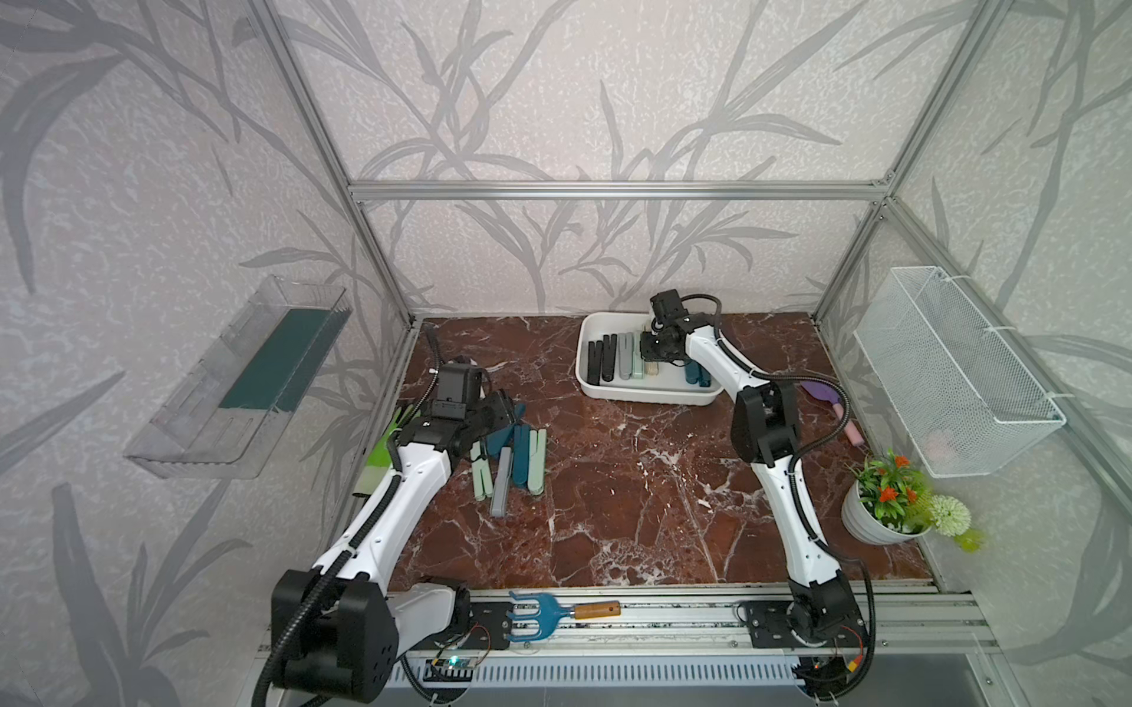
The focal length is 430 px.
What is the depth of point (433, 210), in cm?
101.7
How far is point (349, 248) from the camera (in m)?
1.009
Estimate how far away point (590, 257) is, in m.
1.128
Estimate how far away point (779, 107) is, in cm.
85.5
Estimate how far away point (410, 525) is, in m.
0.496
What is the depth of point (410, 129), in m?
0.876
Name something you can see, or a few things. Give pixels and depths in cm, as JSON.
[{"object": "grey-blue pruning pliers", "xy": [626, 343], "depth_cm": 113.7}, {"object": "mint pruning pliers diagonal", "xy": [640, 367], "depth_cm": 107.6}, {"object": "green gardening glove", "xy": [378, 469], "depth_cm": 92.8}, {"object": "teal pruning pliers", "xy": [522, 433], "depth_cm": 96.9}, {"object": "grey pruning pliers", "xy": [499, 502], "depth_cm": 86.5}, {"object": "mint pruning pliers upright", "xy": [538, 440], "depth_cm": 95.7}]
